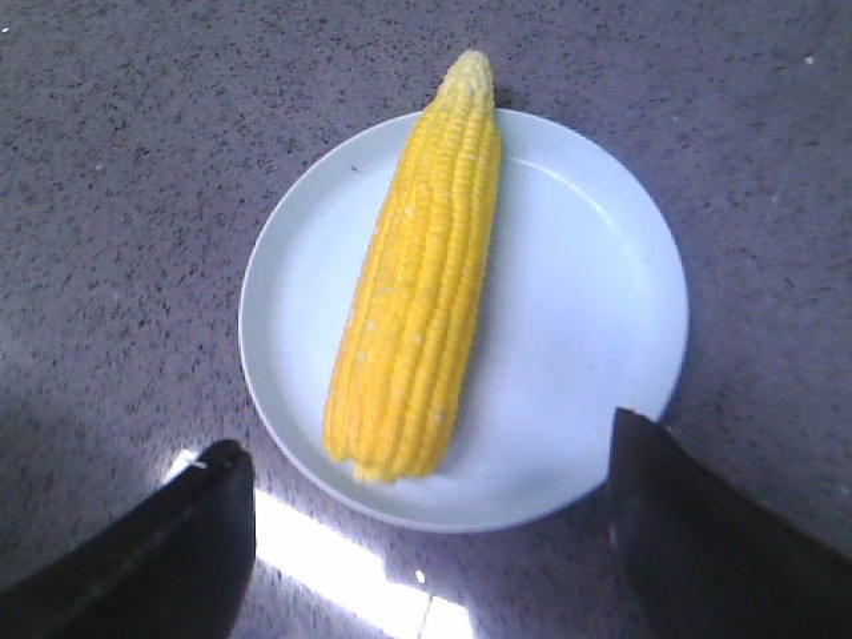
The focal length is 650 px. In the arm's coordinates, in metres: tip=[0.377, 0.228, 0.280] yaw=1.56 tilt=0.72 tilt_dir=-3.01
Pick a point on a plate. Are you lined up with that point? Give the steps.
Plate: pixel (581, 332)
Spot straight below the gripper: (484, 516)
Gap right in the picture ≈ 0.044 m
Gap up in the picture ≈ 0.074 m
Picture right, in the arm's axes = (cos(yaw), sin(yaw)) = (cos(1.56), sin(1.56)) = (0.011, 1.000)
Picture up, in the arm's axes = (-sin(yaw), cos(yaw)) = (-1.000, 0.011)
Move = gap right × picture right + gap up × picture up = 0.044 × (0.011, 1.000) + 0.074 × (-1.000, 0.011) = (-0.074, 0.045) m
Goal = tip + move = (0.377, 0.228) + (-0.074, 0.045) = (0.303, 0.273) m
Length of the move = √((-0.074)² + 0.045²) = 0.087 m
Lined up (within 0.02 m)? 0.087 ≥ 0.02, so no
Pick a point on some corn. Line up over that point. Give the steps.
Corn: pixel (394, 389)
Spot straight below the gripper: (484, 516)
Gap right in the picture ≈ -0.028 m
Gap up in the picture ≈ 0.043 m
Picture right, in the arm's axes = (cos(yaw), sin(yaw)) = (cos(1.56), sin(1.56)) = (0.011, 1.000)
Picture up, in the arm's axes = (-sin(yaw), cos(yaw)) = (-1.000, 0.011)
Move = gap right × picture right + gap up × picture up = -0.028 × (0.011, 1.000) + 0.043 × (-1.000, 0.011) = (-0.043, -0.028) m
Goal = tip + move = (0.377, 0.228) + (-0.043, -0.028) = (0.334, 0.200) m
Length of the move = √((-0.043)² + (-0.028)²) = 0.051 m
Lined up already (within 0.02 m)? 0.051 ≥ 0.02, so no
